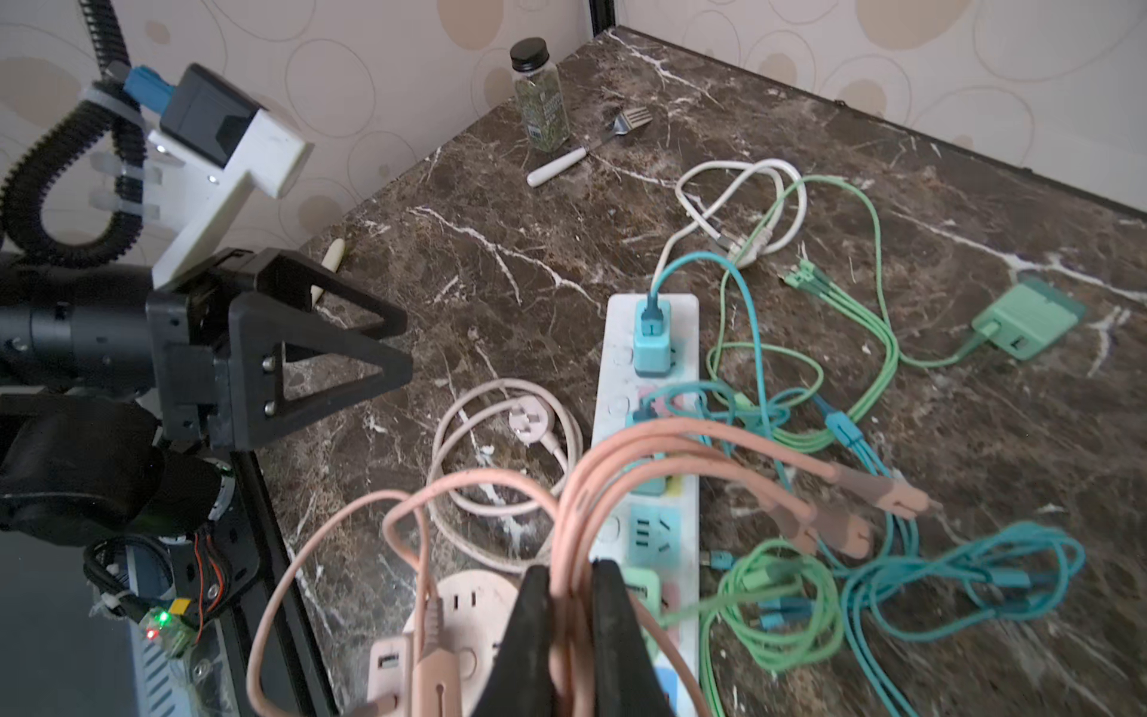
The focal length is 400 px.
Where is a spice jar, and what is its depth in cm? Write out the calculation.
Location: (535, 73)
Endpoints: (516, 99), (560, 90)
Apparent size = sqrt((560 - 516)^2 + (99 - 90)^2) = 45 px
Real size ≈ 5.3 cm
Distance from the camera = focal length * real size / apparent size = 400 * 5.3 / 45 = 47.1 cm
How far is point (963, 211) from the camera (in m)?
0.368
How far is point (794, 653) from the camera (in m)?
0.187
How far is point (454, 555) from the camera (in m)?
0.313
